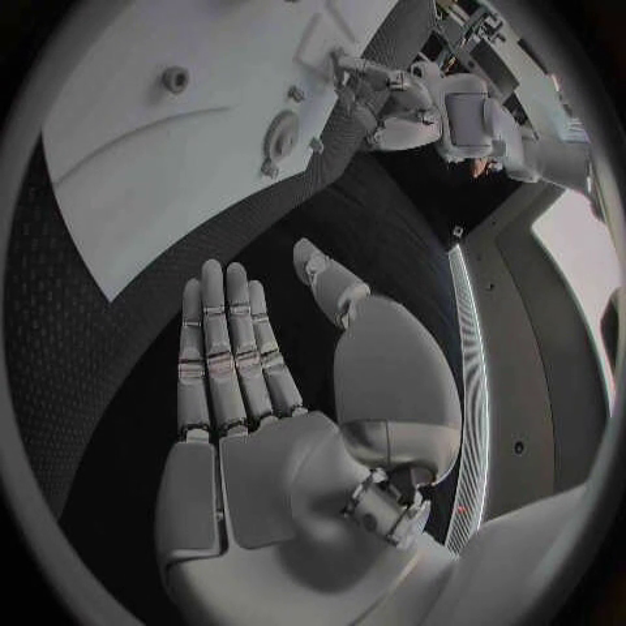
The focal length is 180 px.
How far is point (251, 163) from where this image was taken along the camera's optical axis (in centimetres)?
18.5

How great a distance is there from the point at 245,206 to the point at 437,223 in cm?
285.5

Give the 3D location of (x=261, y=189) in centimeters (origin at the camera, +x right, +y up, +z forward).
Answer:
(-7.8, 16.4, 25.9)

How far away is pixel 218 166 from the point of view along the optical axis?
0.14m

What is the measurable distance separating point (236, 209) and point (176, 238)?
0.353 ft

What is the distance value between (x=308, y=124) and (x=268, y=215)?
16.9 centimetres

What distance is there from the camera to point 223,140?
0.410ft

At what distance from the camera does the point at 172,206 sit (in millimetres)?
122

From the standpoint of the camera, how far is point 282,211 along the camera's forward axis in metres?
0.40

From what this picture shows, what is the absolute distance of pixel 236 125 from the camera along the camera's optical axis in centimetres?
12.5

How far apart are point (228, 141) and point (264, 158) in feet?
0.26

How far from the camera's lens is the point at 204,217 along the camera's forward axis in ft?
0.57

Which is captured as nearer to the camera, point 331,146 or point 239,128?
point 239,128

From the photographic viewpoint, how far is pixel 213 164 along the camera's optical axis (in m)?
0.14

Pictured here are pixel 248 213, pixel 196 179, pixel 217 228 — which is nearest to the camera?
pixel 196 179

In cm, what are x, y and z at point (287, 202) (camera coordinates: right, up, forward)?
(-5.0, 21.4, 39.4)

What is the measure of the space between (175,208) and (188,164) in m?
0.04

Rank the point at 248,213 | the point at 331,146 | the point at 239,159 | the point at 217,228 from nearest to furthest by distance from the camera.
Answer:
the point at 239,159, the point at 217,228, the point at 248,213, the point at 331,146

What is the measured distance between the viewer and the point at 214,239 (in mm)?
227

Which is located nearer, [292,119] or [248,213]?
[292,119]

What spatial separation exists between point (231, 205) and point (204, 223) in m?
0.05

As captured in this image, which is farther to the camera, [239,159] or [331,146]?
[331,146]

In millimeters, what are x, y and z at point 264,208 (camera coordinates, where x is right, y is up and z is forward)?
(-85, 162, 310)
